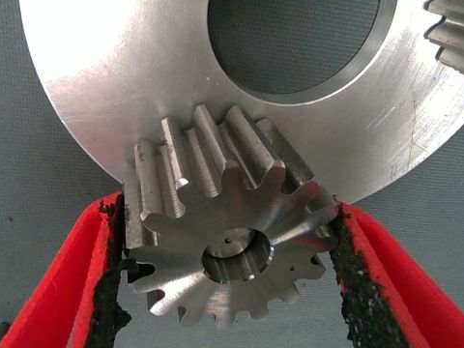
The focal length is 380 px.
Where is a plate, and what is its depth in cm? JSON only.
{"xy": [117, 29], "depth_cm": 8.6}
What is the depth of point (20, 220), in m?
0.117
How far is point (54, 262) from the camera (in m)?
0.071
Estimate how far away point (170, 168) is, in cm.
8.5
